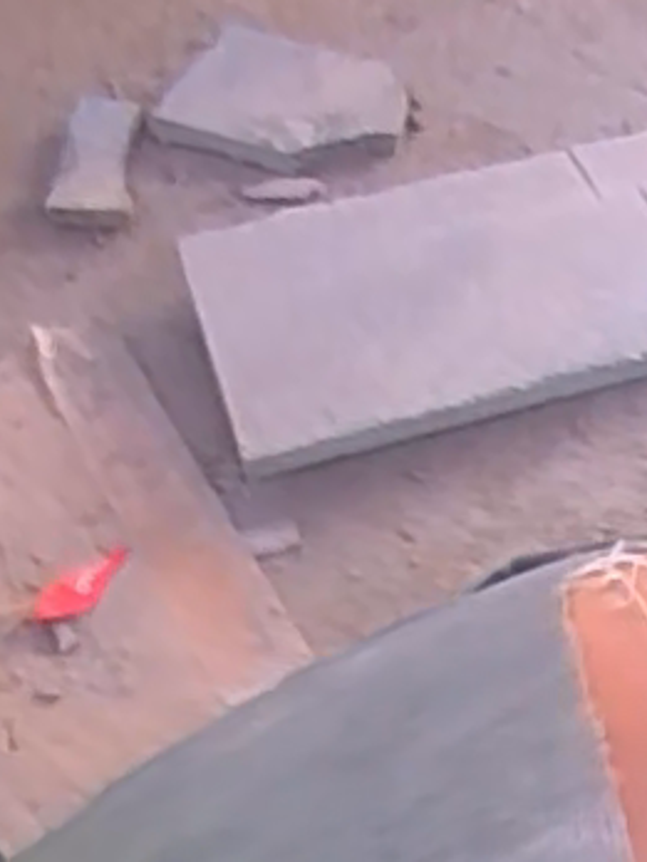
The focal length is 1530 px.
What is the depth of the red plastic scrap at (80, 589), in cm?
90.2
